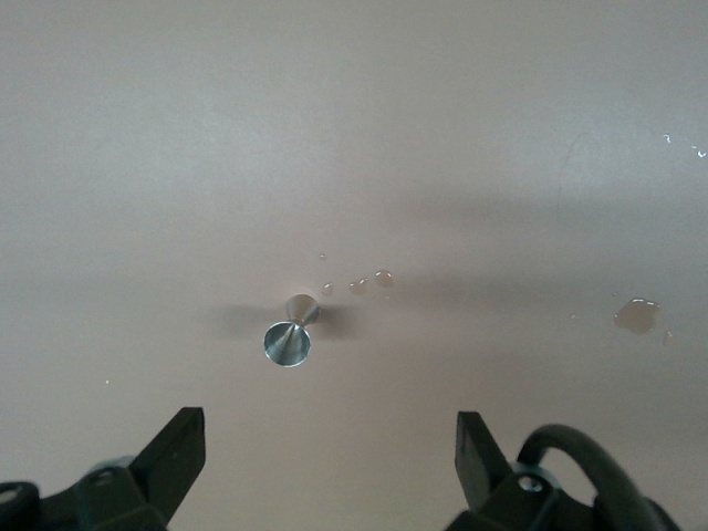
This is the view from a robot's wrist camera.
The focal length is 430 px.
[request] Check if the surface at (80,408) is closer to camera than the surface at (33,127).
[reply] No
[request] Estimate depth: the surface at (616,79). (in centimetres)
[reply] About 48.4 cm from the camera.
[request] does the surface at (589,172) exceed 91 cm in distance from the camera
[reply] No
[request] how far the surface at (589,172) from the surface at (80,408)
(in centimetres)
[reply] About 72.6 cm apart.
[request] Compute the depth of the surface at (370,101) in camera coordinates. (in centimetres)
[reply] Maybe 49.2 cm.
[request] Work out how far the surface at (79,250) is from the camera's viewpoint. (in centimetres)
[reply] About 53.3 cm.
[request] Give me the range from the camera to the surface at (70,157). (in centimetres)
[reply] Close to 50.9 cm.
